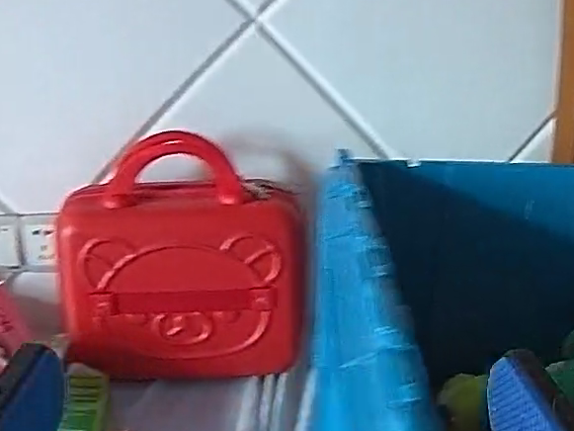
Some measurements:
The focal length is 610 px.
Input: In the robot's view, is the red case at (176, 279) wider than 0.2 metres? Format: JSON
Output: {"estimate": true}
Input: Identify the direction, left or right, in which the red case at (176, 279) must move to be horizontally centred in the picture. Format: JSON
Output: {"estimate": "right"}
